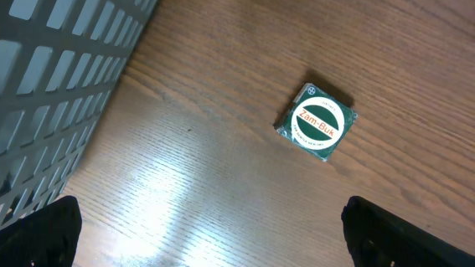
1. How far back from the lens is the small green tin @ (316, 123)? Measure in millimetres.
approximately 286 millimetres
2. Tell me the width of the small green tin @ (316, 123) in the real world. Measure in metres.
approximately 0.064 metres
